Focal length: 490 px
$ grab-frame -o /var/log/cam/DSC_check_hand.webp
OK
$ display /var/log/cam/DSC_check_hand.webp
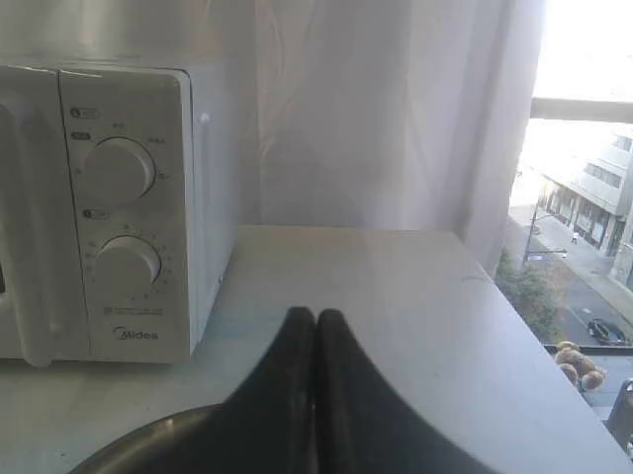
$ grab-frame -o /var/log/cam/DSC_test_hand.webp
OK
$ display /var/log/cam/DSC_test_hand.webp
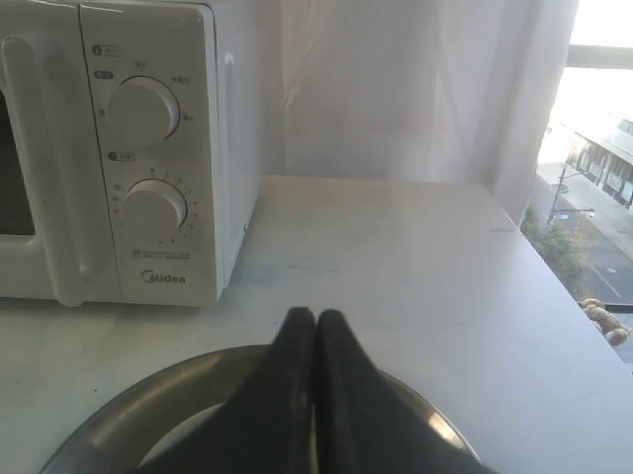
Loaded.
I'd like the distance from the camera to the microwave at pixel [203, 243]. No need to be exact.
386 mm
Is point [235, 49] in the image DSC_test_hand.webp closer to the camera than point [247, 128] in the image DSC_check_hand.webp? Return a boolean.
true
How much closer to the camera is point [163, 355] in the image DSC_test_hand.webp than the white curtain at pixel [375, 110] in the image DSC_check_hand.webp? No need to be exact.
359 mm
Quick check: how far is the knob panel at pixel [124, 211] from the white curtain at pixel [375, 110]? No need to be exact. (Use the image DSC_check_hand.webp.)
484 mm
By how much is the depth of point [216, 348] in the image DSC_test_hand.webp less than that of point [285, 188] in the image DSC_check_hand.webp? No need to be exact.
396 mm
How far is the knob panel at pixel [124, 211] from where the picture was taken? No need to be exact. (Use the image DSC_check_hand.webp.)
357 mm
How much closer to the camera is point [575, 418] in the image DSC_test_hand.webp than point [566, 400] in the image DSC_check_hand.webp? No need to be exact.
73 mm
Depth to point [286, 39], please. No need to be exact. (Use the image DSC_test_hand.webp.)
713 mm
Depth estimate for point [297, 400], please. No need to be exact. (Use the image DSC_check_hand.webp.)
78 mm
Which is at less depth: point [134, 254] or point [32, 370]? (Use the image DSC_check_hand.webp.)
point [134, 254]
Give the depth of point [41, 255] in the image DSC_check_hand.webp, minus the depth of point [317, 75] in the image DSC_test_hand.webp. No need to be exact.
-371 mm
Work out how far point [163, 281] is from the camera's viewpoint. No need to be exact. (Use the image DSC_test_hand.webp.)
400 mm
